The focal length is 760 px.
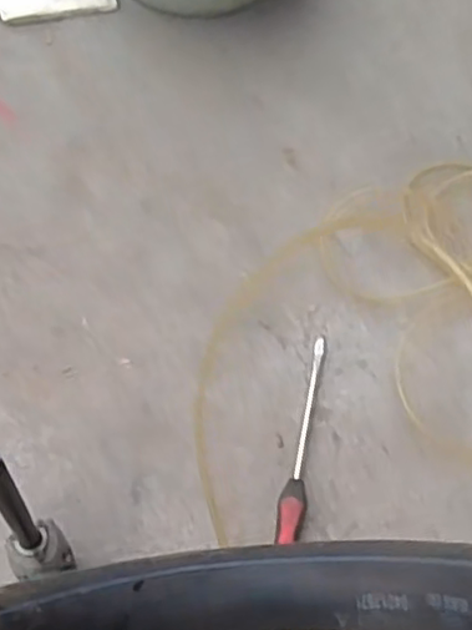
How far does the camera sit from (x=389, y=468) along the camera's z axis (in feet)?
2.866

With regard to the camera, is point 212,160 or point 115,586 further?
point 212,160

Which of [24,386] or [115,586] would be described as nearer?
[115,586]

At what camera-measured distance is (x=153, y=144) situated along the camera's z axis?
1081 millimetres

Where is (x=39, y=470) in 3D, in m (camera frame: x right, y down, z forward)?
(-0.221, 0.176, 0.828)

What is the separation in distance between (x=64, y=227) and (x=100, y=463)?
0.331 m

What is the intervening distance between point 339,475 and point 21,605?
54.2 centimetres

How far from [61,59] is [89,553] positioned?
737 millimetres

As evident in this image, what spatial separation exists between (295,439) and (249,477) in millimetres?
73

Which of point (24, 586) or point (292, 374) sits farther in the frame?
point (292, 374)

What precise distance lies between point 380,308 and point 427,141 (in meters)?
0.289

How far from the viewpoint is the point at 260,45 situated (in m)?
1.191

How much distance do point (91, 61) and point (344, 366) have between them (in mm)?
598

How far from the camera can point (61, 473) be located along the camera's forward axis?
83.3 centimetres

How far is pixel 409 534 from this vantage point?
845 millimetres

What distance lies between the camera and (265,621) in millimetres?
449

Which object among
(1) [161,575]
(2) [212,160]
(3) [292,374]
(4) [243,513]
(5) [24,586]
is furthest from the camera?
(2) [212,160]

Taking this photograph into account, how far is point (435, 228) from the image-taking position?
1.031m

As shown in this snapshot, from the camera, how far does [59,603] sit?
0.398 meters

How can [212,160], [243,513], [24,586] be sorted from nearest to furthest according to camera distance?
[24,586] < [243,513] < [212,160]

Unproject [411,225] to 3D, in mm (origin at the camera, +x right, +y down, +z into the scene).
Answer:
(224, -113, 1031)

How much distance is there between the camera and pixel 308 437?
2.905 ft

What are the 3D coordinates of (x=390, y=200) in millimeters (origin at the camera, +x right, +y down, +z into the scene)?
(201, -149, 1054)
